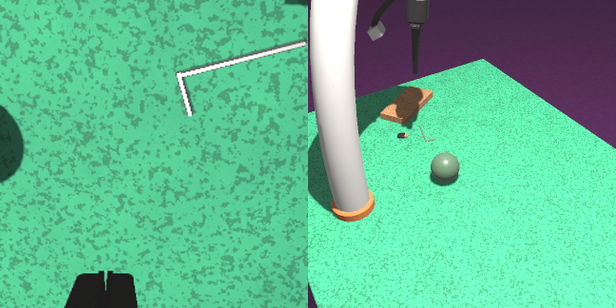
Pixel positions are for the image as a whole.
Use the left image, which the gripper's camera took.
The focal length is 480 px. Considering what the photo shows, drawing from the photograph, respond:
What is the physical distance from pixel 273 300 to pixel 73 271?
148 millimetres

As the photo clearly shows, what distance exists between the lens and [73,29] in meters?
0.285

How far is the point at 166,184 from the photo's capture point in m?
0.321

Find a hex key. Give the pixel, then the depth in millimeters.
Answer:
(226,63), 279 millimeters

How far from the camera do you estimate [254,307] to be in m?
0.355

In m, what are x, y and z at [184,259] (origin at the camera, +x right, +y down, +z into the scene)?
(0.022, 0.074, 0.344)

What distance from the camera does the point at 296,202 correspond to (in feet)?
1.032

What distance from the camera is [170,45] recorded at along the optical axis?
282 millimetres

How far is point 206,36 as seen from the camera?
27.7 centimetres

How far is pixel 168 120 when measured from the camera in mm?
302

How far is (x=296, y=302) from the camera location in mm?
348

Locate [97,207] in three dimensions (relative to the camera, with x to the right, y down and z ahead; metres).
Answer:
(-0.039, 0.037, 0.335)
